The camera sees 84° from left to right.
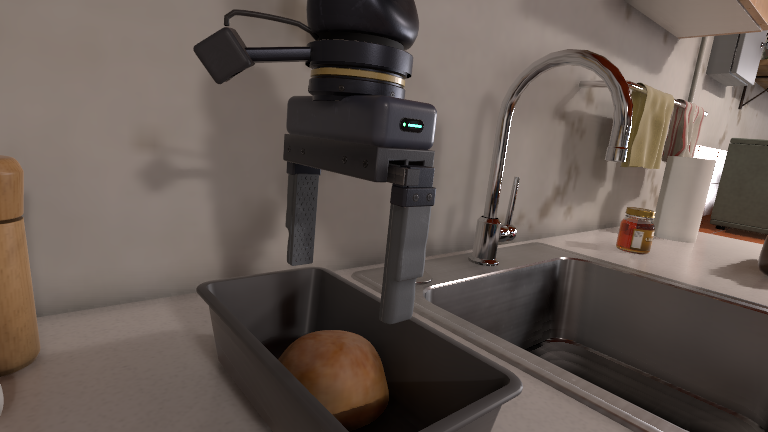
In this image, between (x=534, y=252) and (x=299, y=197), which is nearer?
(x=299, y=197)

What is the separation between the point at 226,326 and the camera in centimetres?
33.1

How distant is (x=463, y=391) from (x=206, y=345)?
24.7 cm

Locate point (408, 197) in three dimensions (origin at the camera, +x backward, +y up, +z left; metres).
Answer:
(-0.235, 0.010, -0.014)

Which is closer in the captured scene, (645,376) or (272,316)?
(272,316)

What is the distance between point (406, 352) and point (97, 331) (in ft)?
0.982

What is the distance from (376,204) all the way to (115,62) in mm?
382

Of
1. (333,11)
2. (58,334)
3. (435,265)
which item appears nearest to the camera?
(333,11)

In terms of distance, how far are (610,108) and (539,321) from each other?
2.099 feet

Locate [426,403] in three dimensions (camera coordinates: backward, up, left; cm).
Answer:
(-31.6, -13.9, -3.2)

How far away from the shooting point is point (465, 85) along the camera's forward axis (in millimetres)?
747

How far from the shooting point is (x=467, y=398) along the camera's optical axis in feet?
0.950

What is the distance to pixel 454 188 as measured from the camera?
78.6 cm

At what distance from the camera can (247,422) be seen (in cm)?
30.5

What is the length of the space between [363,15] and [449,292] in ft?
1.561

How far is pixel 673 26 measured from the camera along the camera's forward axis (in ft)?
3.968

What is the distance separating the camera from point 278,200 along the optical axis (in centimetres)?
56.2

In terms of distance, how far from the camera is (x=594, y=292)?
84.6 cm

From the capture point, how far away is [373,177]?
0.238 metres

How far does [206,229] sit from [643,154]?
0.993 m

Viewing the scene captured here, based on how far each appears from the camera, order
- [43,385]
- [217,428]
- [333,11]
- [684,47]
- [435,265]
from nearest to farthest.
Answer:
[333,11] → [217,428] → [43,385] → [435,265] → [684,47]

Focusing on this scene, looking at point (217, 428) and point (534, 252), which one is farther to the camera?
point (534, 252)

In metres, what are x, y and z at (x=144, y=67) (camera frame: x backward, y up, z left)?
(-0.434, 0.152, 0.244)
